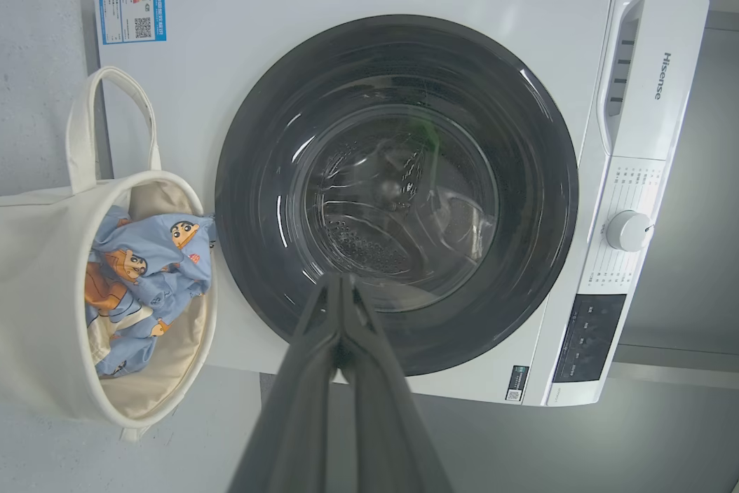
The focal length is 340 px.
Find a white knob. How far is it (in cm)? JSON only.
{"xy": [629, 228], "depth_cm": 52.7}
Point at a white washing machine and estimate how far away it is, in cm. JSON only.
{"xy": [421, 144], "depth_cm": 52.8}
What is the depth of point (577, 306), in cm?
56.7
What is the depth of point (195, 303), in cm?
59.2
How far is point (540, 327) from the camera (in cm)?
57.4
